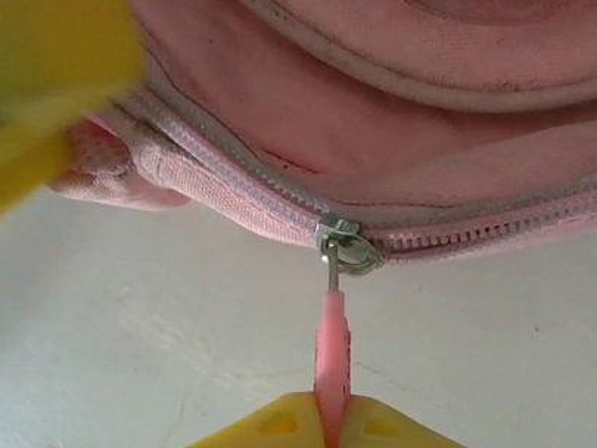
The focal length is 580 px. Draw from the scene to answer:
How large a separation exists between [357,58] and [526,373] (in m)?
0.11

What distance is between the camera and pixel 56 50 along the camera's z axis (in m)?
0.06

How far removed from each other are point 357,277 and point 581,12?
0.10m

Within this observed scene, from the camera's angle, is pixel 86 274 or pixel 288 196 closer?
pixel 288 196

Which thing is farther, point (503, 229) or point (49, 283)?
point (49, 283)

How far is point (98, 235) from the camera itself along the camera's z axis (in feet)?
0.68

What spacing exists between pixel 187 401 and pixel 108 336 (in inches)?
1.45

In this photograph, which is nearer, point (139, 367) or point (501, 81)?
point (501, 81)

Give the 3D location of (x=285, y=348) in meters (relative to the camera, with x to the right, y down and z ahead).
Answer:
(-0.004, 0.040, 0.188)

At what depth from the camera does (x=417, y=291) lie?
177mm

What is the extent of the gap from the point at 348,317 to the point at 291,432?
104 millimetres

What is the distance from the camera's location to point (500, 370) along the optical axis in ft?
0.56

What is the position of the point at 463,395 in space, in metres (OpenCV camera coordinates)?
(0.050, 0.052, 0.173)

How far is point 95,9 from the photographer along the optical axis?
0.07 metres

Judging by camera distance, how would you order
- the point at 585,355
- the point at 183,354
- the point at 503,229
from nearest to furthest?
the point at 503,229 → the point at 585,355 → the point at 183,354

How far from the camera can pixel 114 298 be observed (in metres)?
0.21

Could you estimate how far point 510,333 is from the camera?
0.17 m

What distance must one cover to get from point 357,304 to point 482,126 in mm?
77

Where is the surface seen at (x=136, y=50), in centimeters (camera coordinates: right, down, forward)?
(-2.2, -2.3, 7.8)

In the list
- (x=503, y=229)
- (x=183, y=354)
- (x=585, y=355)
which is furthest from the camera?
(x=183, y=354)

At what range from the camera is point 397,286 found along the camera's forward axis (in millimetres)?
179

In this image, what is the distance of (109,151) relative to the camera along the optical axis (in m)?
0.12
